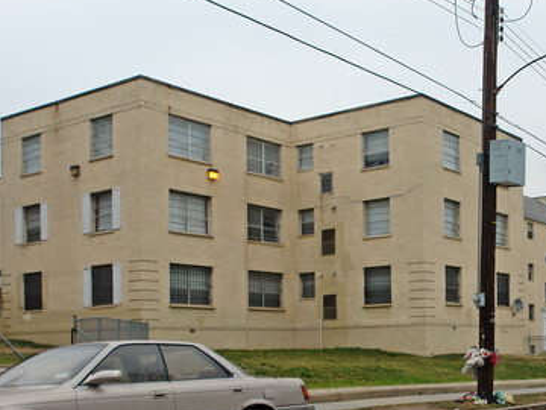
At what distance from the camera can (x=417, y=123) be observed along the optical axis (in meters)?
33.6

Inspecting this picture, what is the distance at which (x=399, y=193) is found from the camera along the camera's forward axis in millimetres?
33867

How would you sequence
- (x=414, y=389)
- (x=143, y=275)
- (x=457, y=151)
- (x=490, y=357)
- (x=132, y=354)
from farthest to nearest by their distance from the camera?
(x=457, y=151) > (x=143, y=275) > (x=414, y=389) > (x=490, y=357) > (x=132, y=354)

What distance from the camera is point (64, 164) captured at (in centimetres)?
3337

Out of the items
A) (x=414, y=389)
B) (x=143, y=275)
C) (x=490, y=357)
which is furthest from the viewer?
(x=143, y=275)

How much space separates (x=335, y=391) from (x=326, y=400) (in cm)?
58

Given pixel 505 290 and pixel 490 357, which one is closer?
pixel 490 357

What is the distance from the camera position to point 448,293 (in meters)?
34.5

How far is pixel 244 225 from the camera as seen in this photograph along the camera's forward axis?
113 ft

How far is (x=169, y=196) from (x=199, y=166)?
6.05 feet

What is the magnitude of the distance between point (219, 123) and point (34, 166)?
763cm

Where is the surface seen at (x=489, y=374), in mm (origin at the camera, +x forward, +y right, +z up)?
(17285, 4464, -3501)

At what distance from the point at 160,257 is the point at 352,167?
9259 millimetres

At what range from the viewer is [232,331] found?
33.4 meters

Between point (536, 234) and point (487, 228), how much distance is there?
37.1 metres

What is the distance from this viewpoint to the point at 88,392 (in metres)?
8.49

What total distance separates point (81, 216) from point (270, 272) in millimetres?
8068

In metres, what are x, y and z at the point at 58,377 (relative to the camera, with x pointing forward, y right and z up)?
(8.65, -2.11, -1.71)

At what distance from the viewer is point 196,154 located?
3282cm

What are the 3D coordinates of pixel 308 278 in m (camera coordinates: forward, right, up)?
(36.62, 1.53, -3.15)

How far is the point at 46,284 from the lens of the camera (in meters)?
33.6

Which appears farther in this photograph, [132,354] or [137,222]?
[137,222]
